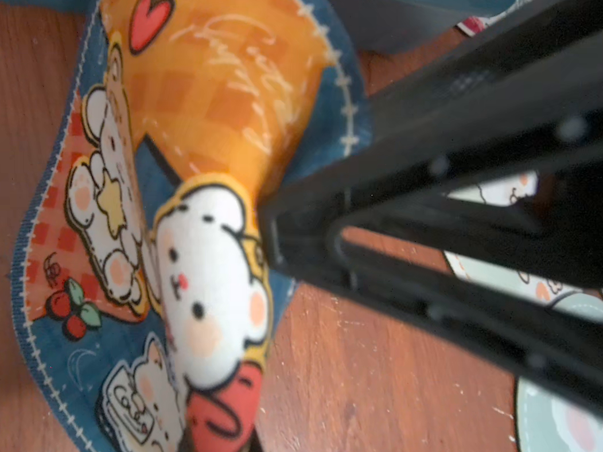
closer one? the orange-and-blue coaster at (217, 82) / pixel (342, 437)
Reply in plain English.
The orange-and-blue coaster at (217, 82) is nearer.
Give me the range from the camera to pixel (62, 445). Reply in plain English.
143 millimetres, roughly.
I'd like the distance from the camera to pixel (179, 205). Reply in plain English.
The camera is 65 millimetres from pixel (179, 205).
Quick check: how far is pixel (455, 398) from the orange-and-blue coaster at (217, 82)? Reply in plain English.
roughly 253 millimetres
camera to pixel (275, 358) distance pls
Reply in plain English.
200 millimetres.
